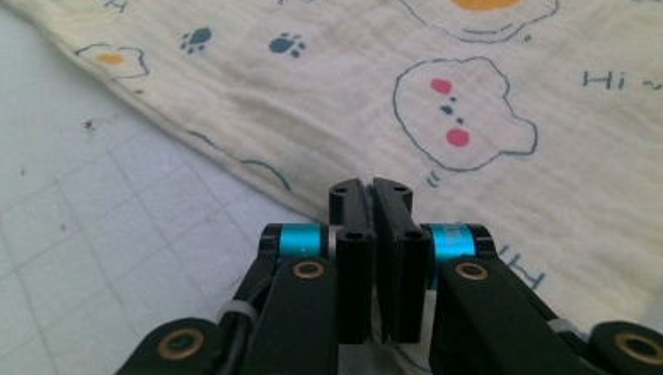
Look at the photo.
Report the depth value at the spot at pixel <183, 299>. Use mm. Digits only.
106

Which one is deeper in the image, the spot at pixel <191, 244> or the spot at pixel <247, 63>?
spot at pixel <247, 63>

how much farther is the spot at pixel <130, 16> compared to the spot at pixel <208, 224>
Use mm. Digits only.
61

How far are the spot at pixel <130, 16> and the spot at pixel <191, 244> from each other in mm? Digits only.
131

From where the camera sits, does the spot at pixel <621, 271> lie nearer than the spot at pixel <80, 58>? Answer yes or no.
Yes

